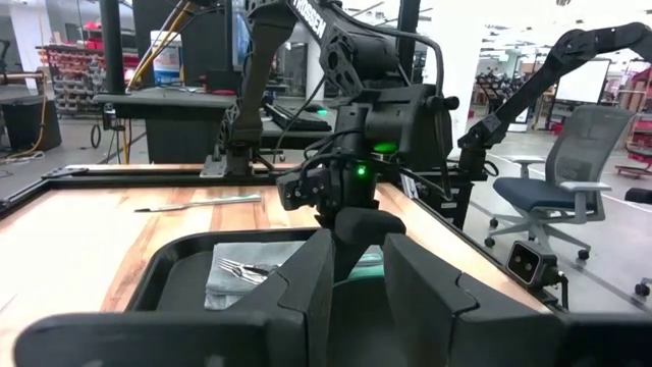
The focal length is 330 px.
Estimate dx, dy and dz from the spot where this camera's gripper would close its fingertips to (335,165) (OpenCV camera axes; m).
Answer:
(-0.003, -0.041, 0.238)

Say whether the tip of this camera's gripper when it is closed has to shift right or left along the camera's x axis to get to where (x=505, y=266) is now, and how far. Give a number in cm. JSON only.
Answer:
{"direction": "right", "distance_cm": 23.6}

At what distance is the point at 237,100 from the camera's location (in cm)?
65.6

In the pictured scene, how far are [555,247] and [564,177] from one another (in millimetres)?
573

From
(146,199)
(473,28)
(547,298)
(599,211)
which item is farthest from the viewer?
(473,28)

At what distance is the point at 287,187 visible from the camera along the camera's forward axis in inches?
13.48

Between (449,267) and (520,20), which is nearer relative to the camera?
(449,267)

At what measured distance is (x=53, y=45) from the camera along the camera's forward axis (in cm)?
407.0

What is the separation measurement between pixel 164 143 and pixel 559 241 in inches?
116.10

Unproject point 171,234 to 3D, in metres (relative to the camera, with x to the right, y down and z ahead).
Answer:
(-0.241, 0.074, 0.503)

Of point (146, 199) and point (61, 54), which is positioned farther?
point (61, 54)

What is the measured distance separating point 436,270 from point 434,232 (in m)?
0.521

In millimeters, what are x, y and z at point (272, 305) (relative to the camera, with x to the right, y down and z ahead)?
(-10, 22, 60)

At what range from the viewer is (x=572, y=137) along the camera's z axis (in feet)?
6.701

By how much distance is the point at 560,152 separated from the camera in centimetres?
209.6

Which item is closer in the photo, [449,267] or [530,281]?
[449,267]

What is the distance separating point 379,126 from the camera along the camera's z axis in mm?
317

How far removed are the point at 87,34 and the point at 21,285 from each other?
16.785ft

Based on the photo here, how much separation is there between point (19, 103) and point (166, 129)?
87.26 inches

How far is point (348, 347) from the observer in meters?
0.321

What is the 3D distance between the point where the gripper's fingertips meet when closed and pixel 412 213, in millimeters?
556

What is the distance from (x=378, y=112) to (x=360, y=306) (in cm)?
21.0

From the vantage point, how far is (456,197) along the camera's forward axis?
86.3 cm

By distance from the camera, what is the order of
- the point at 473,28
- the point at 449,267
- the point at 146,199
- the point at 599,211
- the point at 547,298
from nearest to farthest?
the point at 449,267
the point at 547,298
the point at 146,199
the point at 599,211
the point at 473,28

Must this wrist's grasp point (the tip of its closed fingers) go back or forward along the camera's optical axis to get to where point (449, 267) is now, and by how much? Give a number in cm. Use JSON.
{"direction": "back", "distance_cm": 3.2}

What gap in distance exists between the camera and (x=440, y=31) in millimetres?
3713

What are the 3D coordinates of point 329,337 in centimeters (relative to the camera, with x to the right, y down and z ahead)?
(0.1, 15.1, 32.7)
